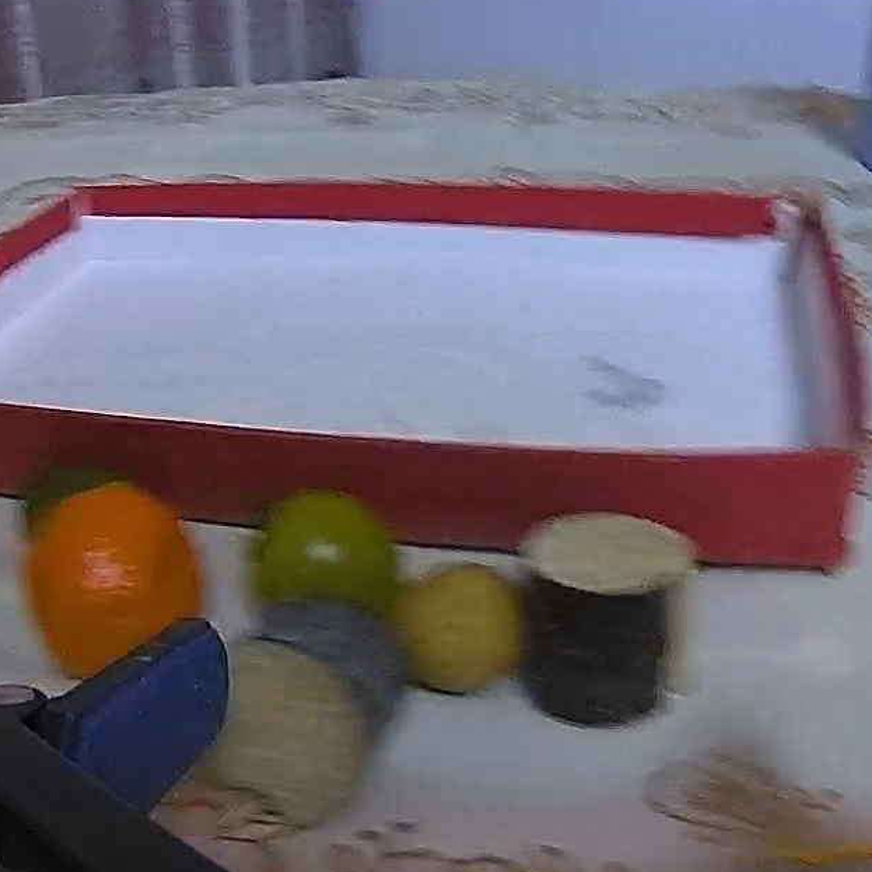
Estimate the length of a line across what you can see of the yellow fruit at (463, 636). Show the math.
Actual size ≈ 2.7 cm
Opposite edges: (446, 566), (477, 689)
Size in pixels = √((477 - 446)² + (689 - 566)²) = 127 px
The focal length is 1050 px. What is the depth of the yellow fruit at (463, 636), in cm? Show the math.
Distance = focal length × actual size / size in pixels = 1050 × 2.7 / 127 = 22.3 cm
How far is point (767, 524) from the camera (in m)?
0.25
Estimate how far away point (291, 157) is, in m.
0.59
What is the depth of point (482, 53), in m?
1.39
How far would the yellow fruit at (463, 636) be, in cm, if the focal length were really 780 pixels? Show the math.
Distance = focal length × actual size / size in pixels = 780 × 2.7 / 127 = 16.6 cm
